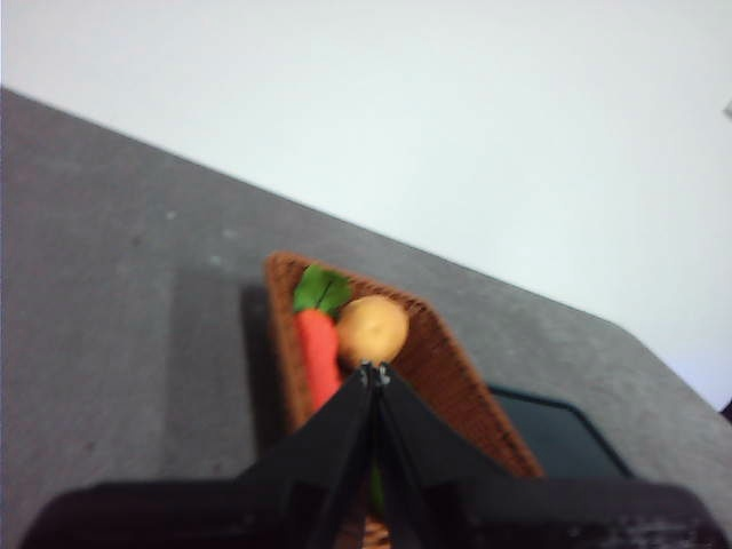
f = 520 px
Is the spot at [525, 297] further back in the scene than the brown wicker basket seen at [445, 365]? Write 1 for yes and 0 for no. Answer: 1
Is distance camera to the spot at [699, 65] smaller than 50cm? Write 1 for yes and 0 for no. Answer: 0
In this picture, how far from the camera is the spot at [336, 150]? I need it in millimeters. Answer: Approx. 790mm
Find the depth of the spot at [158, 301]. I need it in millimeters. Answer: Approx. 426mm
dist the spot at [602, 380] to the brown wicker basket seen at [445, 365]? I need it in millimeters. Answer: Approx. 454mm
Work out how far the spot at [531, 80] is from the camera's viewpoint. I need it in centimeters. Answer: Approx. 81.0cm
